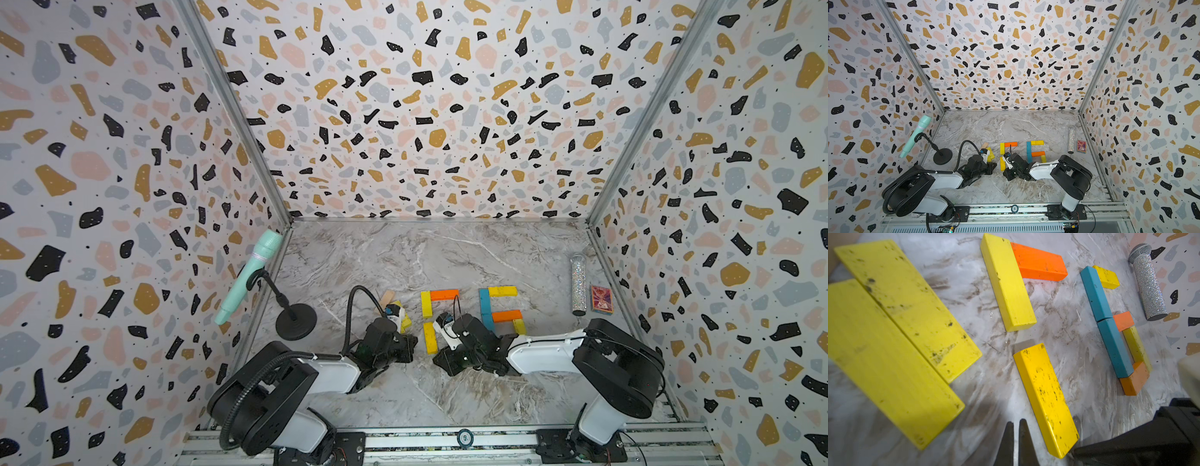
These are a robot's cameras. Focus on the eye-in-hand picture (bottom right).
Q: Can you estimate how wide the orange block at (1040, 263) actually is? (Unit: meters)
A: 0.035 meters
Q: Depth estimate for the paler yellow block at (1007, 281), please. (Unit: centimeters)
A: 12.0 centimeters
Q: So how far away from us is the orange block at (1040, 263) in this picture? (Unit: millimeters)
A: 154 millimeters
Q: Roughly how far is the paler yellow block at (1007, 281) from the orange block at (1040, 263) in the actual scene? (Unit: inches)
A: 2.5 inches
